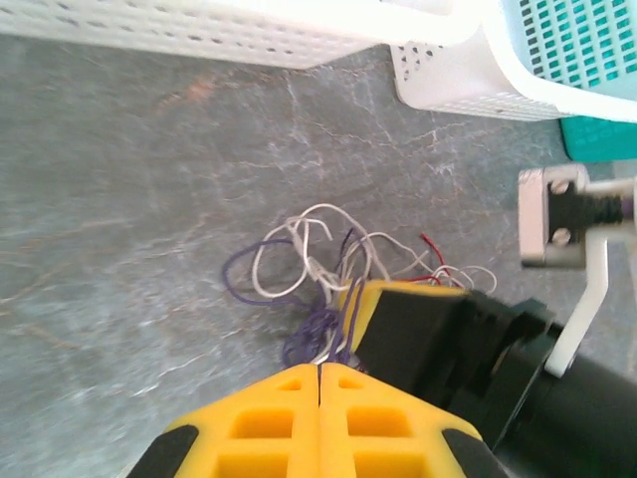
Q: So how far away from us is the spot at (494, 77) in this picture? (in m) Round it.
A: 0.22
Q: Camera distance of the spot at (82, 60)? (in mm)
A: 189
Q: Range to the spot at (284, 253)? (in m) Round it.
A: 0.23
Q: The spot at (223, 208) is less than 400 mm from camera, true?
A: Yes
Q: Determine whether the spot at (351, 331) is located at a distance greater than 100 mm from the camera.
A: Yes
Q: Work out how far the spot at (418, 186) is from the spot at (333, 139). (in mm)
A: 83
